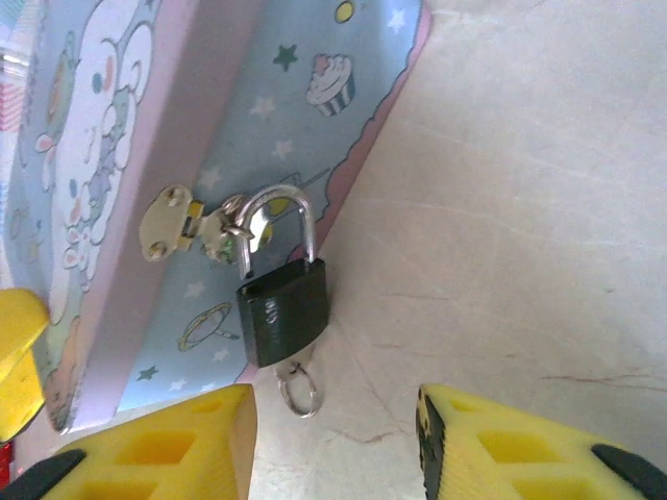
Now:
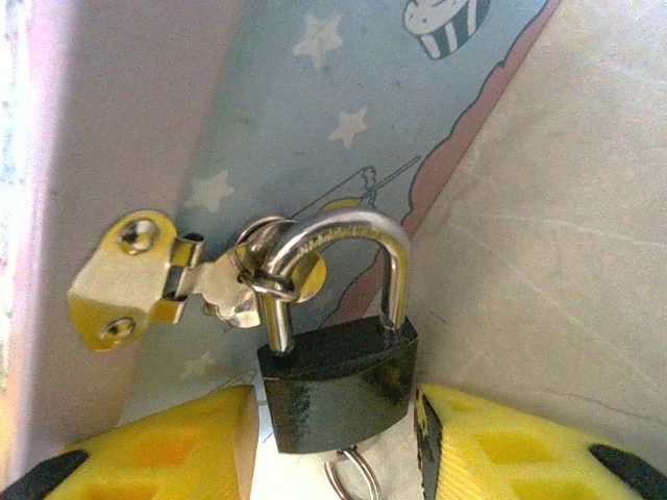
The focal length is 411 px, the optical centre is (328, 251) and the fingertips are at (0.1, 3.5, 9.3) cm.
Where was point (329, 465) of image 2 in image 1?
[285, 386]
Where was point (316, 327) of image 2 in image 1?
[269, 271]
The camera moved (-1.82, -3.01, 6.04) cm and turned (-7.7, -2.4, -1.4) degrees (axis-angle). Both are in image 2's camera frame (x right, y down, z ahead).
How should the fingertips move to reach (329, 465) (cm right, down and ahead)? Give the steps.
Same point in image 1: (285, 386)
Lens distortion: small
Without the rotation = (285, 386) rotated by (7.7, 2.4, 1.4) degrees = (301, 326)
Disparity in y = 326 − 465 = -139 px
Pixels from centre = 326 − 251 = 75 px
Depth = (focal length × move down − pixels from centre × move ahead) ÷ disparity = (411 × (-3.01) − 75 × 6.04) ÷ (-139) = (-1237.11 − 453) ÷ (-139) = -1690.11 ÷ (-139) = 12.2 cm
Right of the camera = (x − centre x) × depth ÷ focal length = (329 − 328) × 12.2 ÷ 411 = 0.0 cm
Down from the camera = (y − centre y) × depth ÷ focal length = (465 − 251) × 12.2 ÷ 411 = 6.4 cm
From the fingertips = (right, down, depth) − fingertips = (0.0, 6.4, 12.2) − (0.1, 3.5, 9.3) = (-0.1, 2.9, 2.9) cm
Between the fingers? no
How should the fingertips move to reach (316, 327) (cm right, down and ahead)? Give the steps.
Same point in image 1: (269, 271)
Lens distortion: small
Without the rotation = (269, 271) rotated by (7.7, 2.4, 1.4) degrees = (287, 214)
Disparity in y = 214 − 327 = -113 px
Pixels from centre = 214 − 251 = -37 px
Depth = (focal length × move down − pixels from centre × move ahead) ÷ disparity = (411 × (-3.01) − (-37) × 6.04) ÷ (-113) = (-1237.11 − (-223.48)) ÷ (-113) = -1013.63 ÷ (-113) = 9.0 cm
Right of the camera = (x − centre x) × depth ÷ focal length = (316 − 328) × 9.0 ÷ 411 = -0.3 cm
Down from the camera = (y − centre y) × depth ÷ focal length = (327 − 251) × 9.0 ÷ 411 = 1.7 cm
From the fingertips = (right, down, depth) − fingertips = (-0.3, 1.7, 9.0) − (0.1, 3.5, 9.3) = (-0.4, -1.8, -0.3) cm
Between the fingers? maybe
